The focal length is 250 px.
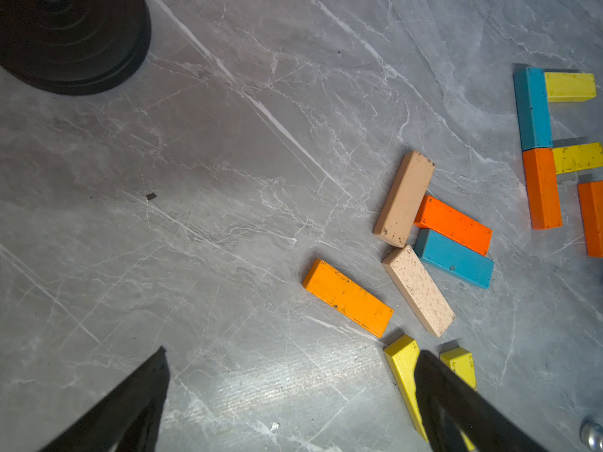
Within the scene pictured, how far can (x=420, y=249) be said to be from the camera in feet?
0.84

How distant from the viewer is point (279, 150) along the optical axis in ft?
0.75

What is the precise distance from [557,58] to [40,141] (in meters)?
0.57

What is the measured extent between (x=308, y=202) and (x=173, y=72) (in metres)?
0.15

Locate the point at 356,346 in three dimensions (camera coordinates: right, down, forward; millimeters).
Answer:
(52, 107, 243)

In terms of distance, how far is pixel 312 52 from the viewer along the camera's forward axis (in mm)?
242

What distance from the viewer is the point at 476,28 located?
0.30m

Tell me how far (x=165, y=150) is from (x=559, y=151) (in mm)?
440

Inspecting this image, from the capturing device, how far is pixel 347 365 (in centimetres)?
24.0

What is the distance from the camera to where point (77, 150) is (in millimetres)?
185

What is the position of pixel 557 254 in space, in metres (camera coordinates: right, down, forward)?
(0.317, 0.032, 0.323)

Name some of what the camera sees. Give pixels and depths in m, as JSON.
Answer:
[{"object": "yellow blocks", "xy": [404, 364], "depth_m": 0.241}]

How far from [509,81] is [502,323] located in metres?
0.27

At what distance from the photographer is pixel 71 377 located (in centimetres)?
17.9

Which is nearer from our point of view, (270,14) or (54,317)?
(54,317)

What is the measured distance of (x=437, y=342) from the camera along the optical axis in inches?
10.57

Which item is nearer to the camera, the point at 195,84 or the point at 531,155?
the point at 195,84

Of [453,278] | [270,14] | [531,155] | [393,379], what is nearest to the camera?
[270,14]
